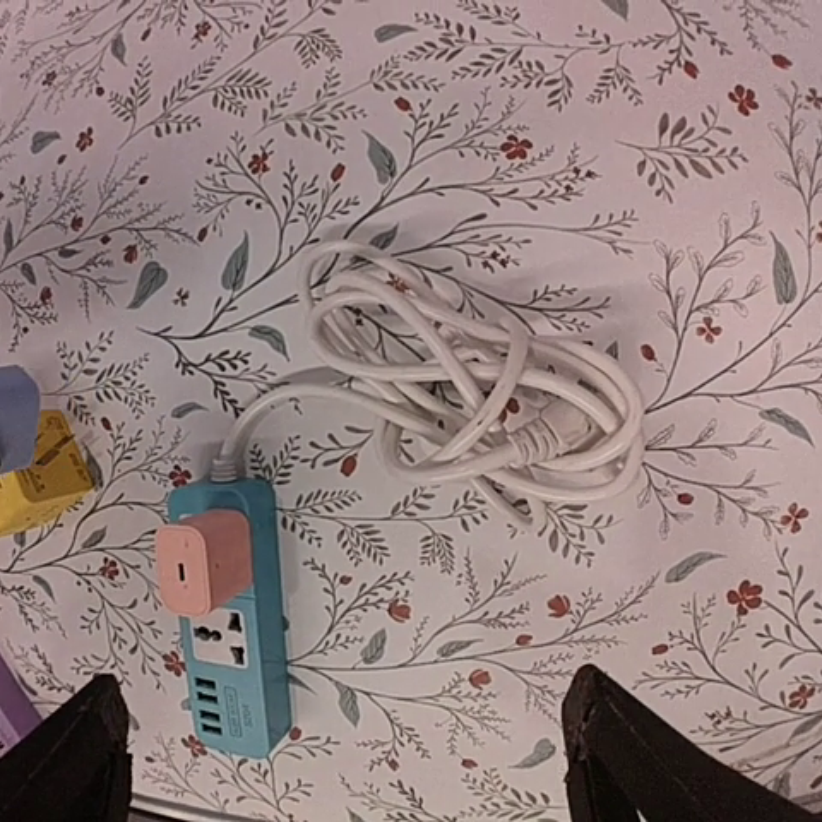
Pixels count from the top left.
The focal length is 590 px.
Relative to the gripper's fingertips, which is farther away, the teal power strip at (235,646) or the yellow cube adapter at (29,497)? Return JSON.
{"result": "yellow cube adapter"}
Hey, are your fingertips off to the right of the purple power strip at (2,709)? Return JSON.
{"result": true}
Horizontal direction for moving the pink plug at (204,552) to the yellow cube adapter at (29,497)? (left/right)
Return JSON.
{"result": "left"}
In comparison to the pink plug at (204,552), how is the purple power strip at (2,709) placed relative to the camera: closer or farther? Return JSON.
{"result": "farther"}
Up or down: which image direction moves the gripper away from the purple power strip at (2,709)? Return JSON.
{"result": "up"}
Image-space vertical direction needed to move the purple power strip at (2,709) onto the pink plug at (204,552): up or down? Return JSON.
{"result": "up"}
